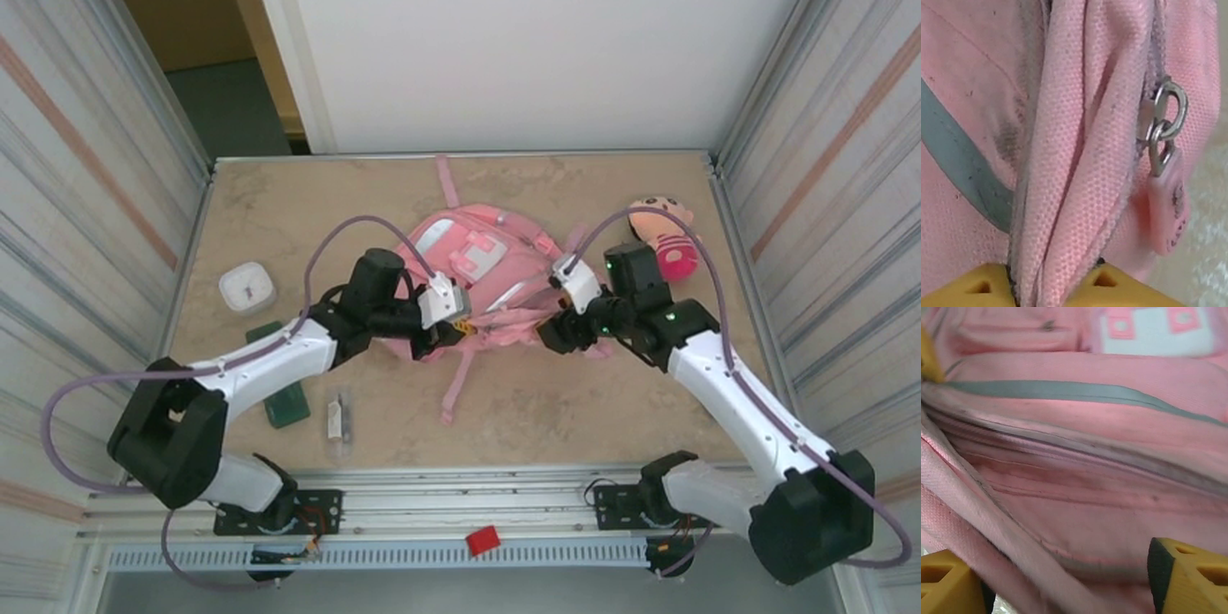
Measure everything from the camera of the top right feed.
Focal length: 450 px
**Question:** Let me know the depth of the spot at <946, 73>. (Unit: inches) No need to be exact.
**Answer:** 6 inches

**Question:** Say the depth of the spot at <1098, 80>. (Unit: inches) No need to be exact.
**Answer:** 3 inches

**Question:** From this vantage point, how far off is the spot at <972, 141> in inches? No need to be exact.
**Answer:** 6 inches

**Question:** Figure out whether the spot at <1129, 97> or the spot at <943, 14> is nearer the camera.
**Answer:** the spot at <1129, 97>

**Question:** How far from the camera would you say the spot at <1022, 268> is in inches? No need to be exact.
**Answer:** 3 inches

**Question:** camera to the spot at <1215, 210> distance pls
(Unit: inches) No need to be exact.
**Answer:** 10 inches

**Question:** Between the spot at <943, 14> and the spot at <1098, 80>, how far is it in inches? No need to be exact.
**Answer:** 4 inches

